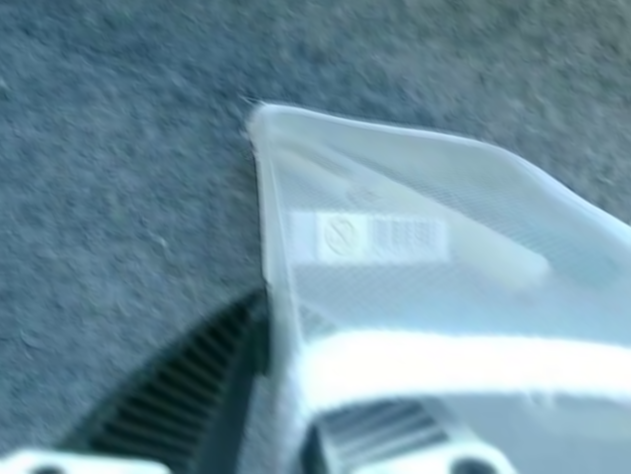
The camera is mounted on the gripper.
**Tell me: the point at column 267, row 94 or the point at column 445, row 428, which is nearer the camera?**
the point at column 445, row 428

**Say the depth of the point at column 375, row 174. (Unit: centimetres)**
24.6 cm

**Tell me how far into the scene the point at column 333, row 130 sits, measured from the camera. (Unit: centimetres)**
26.8 cm

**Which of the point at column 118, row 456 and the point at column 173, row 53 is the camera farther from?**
the point at column 173, row 53

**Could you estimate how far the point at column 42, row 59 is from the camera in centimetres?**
26.8 cm

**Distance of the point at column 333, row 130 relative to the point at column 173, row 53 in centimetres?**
9.1 cm

